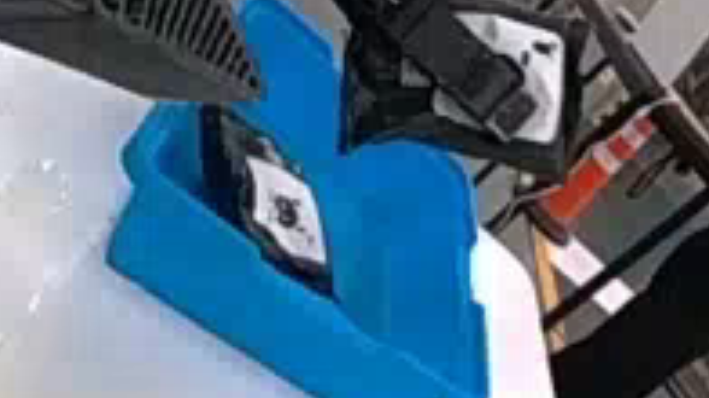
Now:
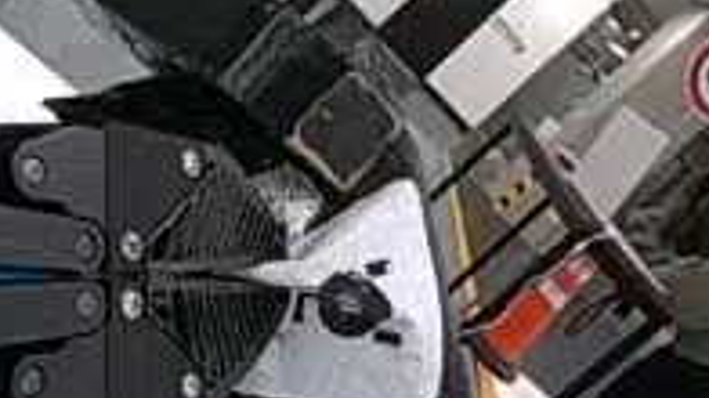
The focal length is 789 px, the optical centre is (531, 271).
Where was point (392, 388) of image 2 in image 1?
moved
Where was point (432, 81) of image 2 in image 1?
out of view
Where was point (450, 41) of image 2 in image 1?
out of view
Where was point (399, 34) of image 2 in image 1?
out of view
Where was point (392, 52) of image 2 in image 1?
out of view
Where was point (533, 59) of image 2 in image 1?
out of view
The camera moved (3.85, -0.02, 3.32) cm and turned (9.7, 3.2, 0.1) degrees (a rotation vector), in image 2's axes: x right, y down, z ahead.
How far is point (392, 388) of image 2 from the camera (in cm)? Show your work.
Same point in image 1: it moved, so can't triangulate
Depth by eye ≈ 19.0 cm
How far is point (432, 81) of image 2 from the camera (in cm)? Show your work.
Same point in image 1: out of view, so can't triangulate
Depth by eye ≈ 677.7 cm
